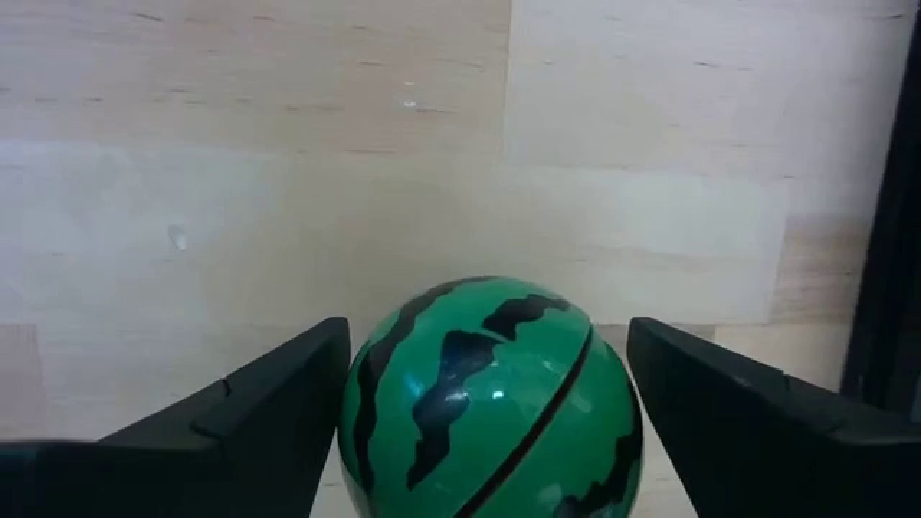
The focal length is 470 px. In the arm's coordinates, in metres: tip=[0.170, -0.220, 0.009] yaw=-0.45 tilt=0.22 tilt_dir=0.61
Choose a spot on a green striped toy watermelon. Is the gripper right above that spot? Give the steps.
Green striped toy watermelon: at (491, 426)
Going straight down, the gripper lands at: (504, 336)
Offset right in the image ~ -0.009 m
Offset up in the image ~ -0.003 m
Image right, in the arm's axes = (cos(yaw), sin(yaw)) = (cos(-0.45), sin(-0.45)) = (0.900, -0.435)
Image up, in the arm's axes = (-sin(yaw), cos(yaw)) = (0.435, 0.900)
Move = offset right * image right + offset up * image up = -0.009 * (0.900, -0.435) + (-0.003) * (0.435, 0.900) = (-0.009, 0.001) m
Target = tip + move = (0.170, -0.220) + (-0.009, 0.001) = (0.161, -0.219) m
Distance to move = sqrt((-0.009)**2 + 0.001**2) = 0.009 m
Lined up (within 0.02 m)? 0.009 < 0.02, so yes
